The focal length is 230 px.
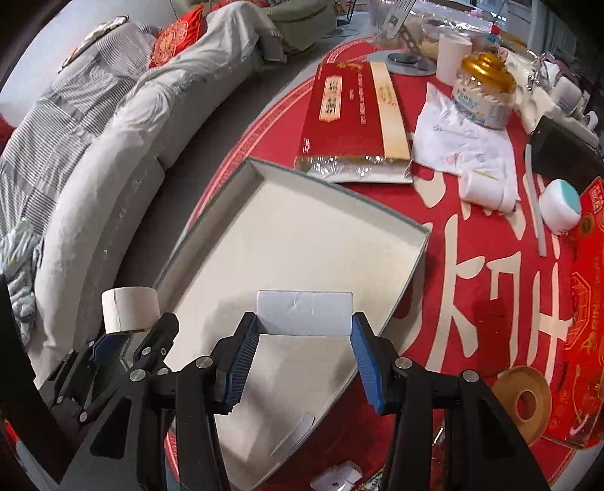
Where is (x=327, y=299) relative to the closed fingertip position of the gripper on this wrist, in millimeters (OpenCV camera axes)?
(11, -16, -14)

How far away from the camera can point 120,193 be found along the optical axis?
1.909 feet

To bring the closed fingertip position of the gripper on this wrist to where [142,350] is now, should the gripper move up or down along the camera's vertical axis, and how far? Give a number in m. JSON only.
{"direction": "down", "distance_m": 0.021}

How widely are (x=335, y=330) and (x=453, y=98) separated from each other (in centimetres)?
37.5

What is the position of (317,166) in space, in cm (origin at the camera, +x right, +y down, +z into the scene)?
(1.4, -9.7, 23.2)

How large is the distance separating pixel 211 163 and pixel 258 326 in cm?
101.5

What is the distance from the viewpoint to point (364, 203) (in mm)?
193

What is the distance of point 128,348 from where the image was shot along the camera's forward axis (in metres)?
0.197

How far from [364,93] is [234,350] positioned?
340 millimetres

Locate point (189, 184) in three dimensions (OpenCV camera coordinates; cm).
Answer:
(-51.6, -33.2, 91.5)

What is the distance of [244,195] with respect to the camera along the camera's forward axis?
0.255 meters

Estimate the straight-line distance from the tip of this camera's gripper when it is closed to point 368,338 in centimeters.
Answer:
4.6

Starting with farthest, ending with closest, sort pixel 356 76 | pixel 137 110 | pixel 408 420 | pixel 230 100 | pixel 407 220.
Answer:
1. pixel 230 100
2. pixel 137 110
3. pixel 356 76
4. pixel 407 220
5. pixel 408 420

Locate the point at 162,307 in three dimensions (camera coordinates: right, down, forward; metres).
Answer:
(-0.159, 0.055, 0.223)

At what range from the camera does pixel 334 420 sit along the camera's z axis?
0.163 m

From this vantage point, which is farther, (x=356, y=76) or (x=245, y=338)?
(x=356, y=76)

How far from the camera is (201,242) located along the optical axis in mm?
237

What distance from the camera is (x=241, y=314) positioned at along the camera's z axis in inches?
8.28

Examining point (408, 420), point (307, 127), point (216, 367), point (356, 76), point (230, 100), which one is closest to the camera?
point (408, 420)

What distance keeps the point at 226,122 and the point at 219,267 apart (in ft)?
3.660

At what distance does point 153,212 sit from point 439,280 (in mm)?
1123

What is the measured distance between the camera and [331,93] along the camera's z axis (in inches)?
10.71

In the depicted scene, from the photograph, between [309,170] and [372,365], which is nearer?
[372,365]

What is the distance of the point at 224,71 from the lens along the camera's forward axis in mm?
759

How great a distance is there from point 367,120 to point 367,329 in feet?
0.801

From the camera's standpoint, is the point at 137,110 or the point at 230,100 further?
the point at 230,100

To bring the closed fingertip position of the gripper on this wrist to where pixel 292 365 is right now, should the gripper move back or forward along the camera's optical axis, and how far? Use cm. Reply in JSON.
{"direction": "forward", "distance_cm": 5.5}
